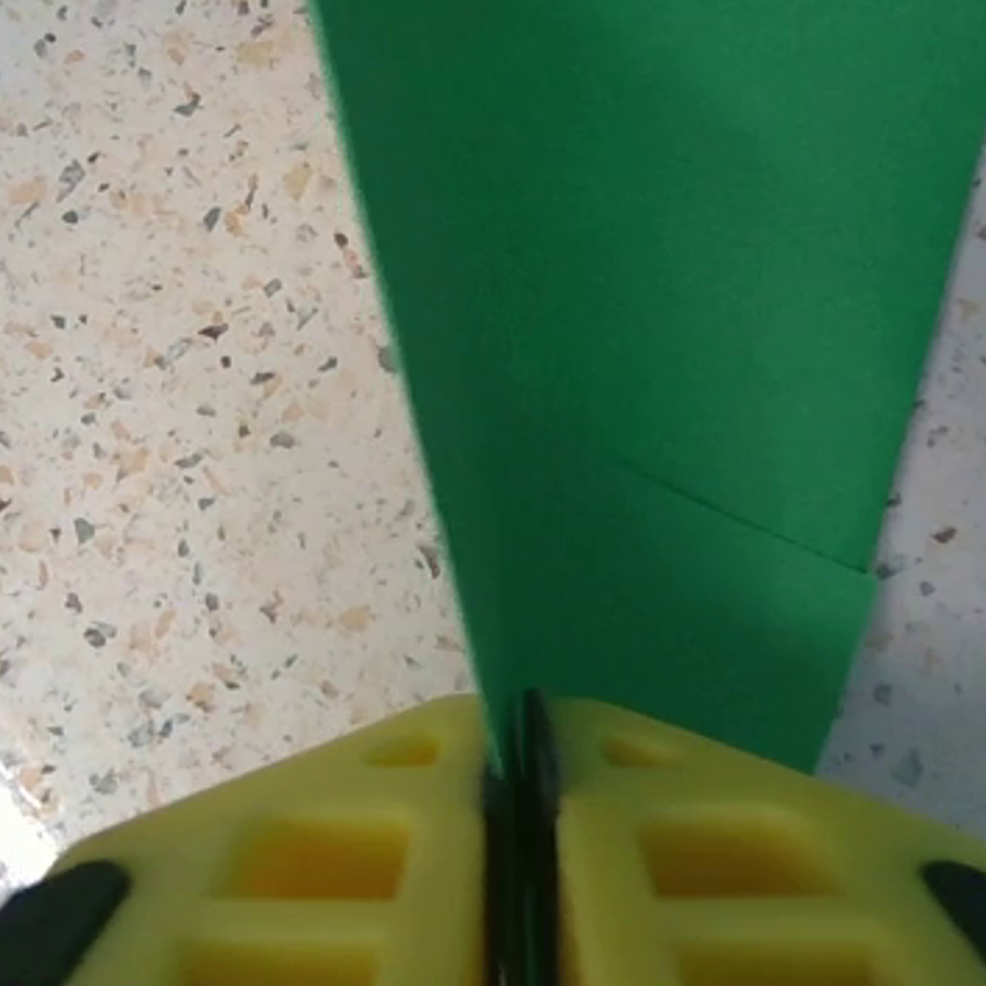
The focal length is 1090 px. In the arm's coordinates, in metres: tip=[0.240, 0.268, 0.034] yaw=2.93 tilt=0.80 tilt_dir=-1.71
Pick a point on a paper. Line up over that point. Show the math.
Paper: pixel (664, 168)
Going straight down, the gripper lands at: (536, 745)
Gap right in the image ≈ 0.017 m
Gap up in the image ≈ 0.066 m
Image right, in the arm's axes = (cos(yaw), sin(yaw)) = (cos(2.93), sin(2.93)) = (-0.978, 0.210)
Image up, in the arm's axes = (-sin(yaw), cos(yaw)) = (-0.210, -0.978)
Move = gap right × image right + gap up × image up = 0.017 × (-0.978, 0.210) + 0.066 × (-0.210, -0.978) = (-0.030, -0.061) m
Target = tip + move = (0.240, 0.268) + (-0.030, -0.061) = (0.210, 0.207) m
Distance to move = √((-0.030)² + (-0.061)²) = 0.068 m
Lined up to begin with (within 0.02 m)? 0.068 ≥ 0.02, so no
